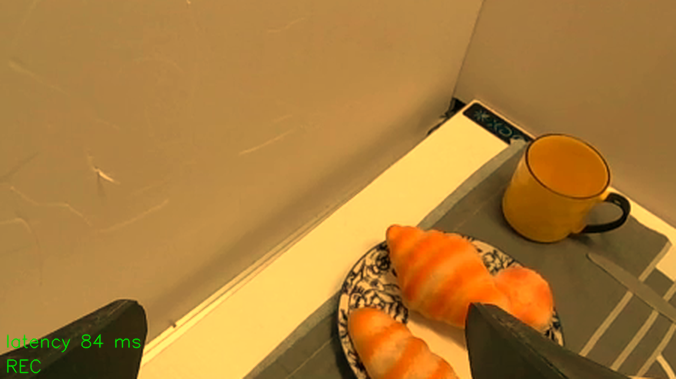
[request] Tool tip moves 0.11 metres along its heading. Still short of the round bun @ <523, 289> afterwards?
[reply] Yes
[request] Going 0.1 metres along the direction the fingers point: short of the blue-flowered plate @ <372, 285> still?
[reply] Yes
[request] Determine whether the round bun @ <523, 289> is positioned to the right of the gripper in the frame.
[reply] Yes
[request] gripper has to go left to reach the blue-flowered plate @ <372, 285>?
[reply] No
